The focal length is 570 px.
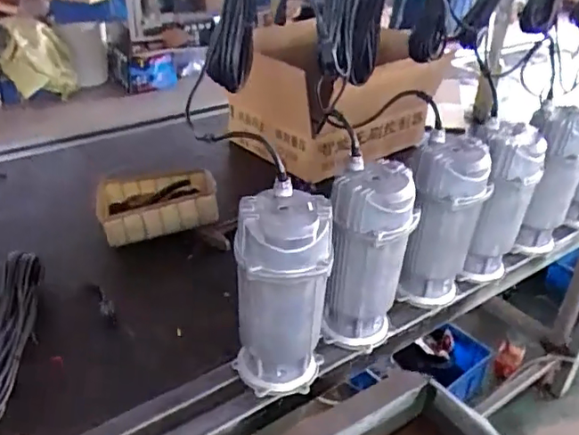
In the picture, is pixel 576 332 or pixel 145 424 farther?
pixel 576 332

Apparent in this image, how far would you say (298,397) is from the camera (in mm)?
875

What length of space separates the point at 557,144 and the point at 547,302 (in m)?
1.367

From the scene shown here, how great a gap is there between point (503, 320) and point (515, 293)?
0.221m

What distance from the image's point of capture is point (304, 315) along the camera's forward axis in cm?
77.9

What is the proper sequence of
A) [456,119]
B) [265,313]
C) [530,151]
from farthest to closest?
1. [456,119]
2. [530,151]
3. [265,313]

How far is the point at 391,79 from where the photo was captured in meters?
1.370

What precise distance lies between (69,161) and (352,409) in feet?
3.393

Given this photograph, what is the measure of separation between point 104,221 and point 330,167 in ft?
1.974

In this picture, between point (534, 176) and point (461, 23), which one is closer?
point (534, 176)

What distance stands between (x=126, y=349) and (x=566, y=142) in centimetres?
93.7

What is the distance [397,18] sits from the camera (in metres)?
1.256

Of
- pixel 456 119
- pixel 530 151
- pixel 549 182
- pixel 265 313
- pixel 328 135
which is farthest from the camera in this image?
pixel 456 119

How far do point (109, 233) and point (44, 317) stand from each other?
0.248 m

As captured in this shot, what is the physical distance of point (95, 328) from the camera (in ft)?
3.744

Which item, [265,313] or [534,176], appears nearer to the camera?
[265,313]

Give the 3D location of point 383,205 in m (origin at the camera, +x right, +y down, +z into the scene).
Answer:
(0.132, -0.017, 0.797)

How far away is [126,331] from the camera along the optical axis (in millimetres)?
1148

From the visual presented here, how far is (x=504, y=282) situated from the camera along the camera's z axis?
3.793ft

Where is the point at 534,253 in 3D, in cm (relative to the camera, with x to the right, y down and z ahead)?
(52.5, 7.7, 121.7)

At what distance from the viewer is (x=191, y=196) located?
1.172m

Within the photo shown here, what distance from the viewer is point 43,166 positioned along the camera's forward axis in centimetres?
151.8

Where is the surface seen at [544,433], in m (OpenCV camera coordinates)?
(0.831, 0.704, 1.848)
